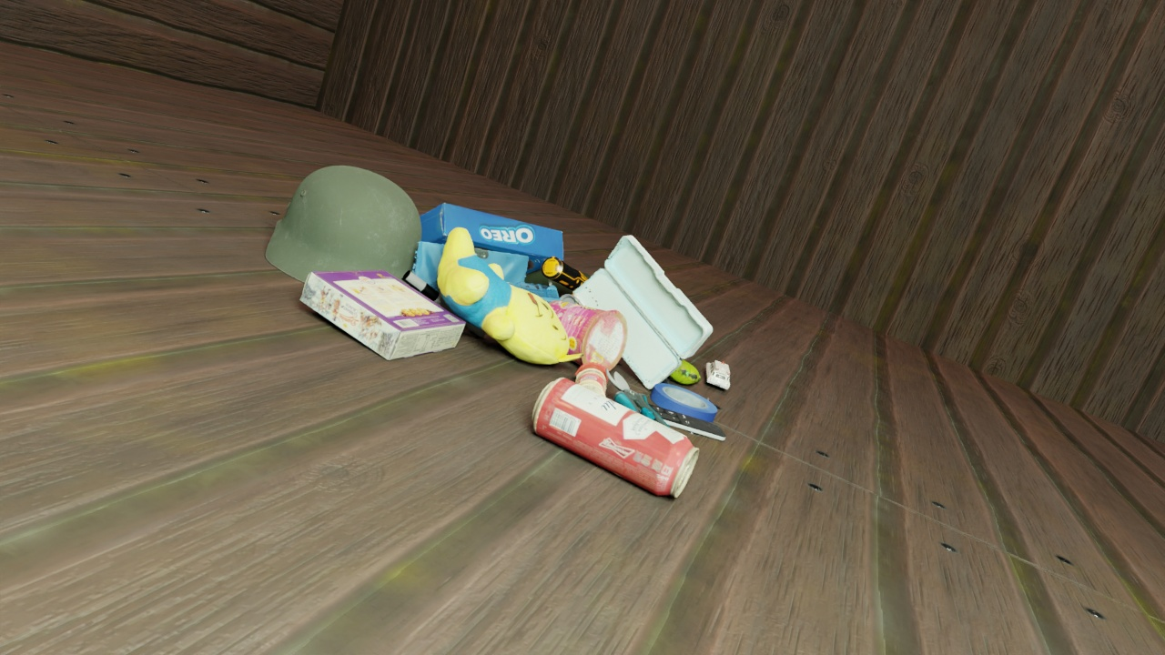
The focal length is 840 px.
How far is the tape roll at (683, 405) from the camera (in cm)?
116.9
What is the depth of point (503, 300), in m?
1.069
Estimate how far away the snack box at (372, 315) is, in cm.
102.7
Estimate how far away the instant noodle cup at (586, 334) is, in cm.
120.7
